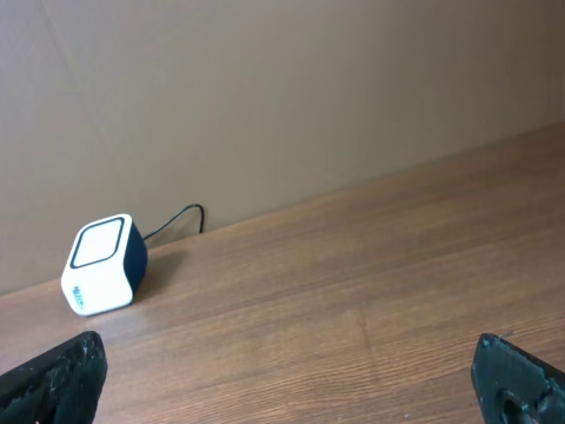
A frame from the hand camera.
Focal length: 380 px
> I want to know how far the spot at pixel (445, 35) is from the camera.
around 21.6 in
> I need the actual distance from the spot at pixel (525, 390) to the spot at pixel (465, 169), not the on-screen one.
around 21.7 in
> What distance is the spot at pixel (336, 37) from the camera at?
around 21.3 in
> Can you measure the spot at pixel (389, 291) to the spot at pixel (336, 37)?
around 14.4 in
